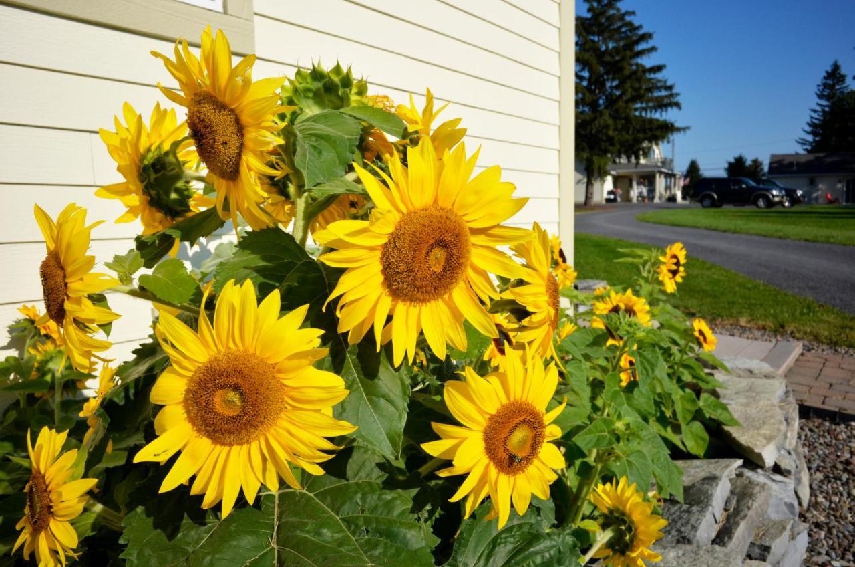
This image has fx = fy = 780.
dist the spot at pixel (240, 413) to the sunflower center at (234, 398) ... 1.6 cm
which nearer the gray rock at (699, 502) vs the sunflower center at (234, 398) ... The sunflower center
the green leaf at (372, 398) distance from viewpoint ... 82.6 cm
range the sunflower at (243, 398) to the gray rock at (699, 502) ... 147.8 cm
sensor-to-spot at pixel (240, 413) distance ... 77.2 cm
